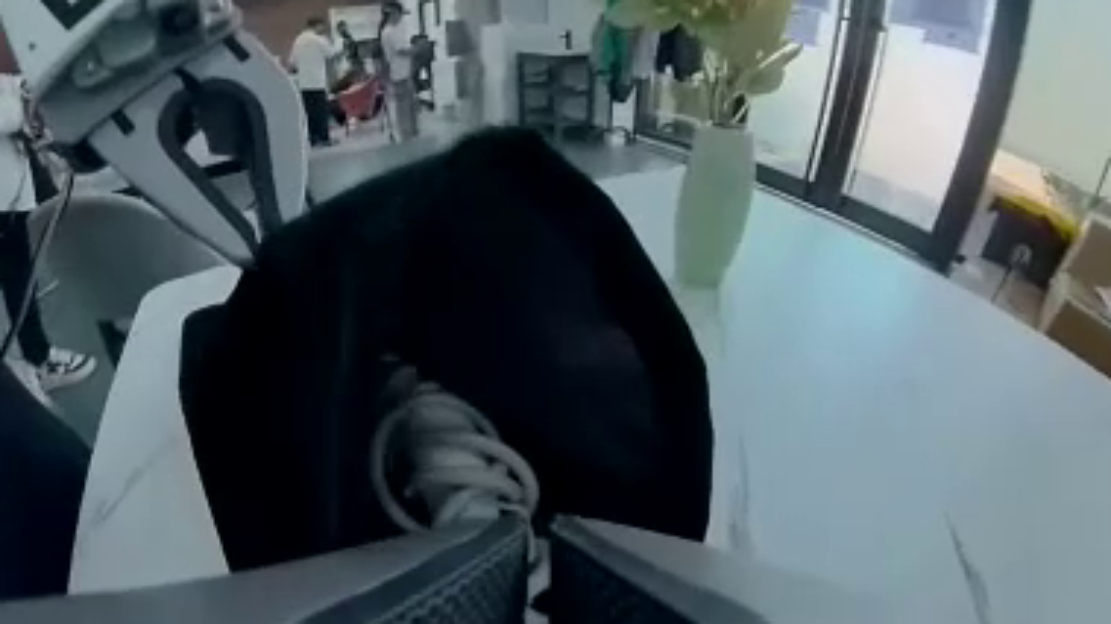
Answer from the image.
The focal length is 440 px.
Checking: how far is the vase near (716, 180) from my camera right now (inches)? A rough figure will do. 12 in.
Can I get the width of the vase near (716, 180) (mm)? 52 mm.
